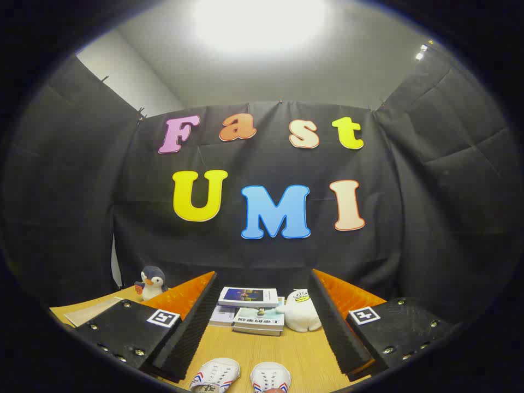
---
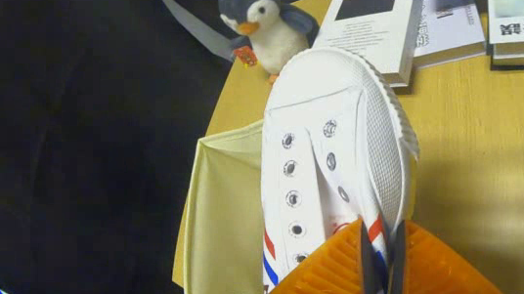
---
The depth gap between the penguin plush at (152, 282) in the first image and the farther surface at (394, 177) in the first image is 14.0 inches.
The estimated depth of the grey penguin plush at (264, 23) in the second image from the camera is 19.5 inches.
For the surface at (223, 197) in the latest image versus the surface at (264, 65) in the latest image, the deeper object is the surface at (264, 65) in the latest image.
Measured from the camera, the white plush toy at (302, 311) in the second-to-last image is 18.1 inches away.
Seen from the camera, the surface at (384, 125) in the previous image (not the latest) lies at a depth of 39.0 inches.
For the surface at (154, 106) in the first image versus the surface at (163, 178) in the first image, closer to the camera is the surface at (163, 178) in the first image.
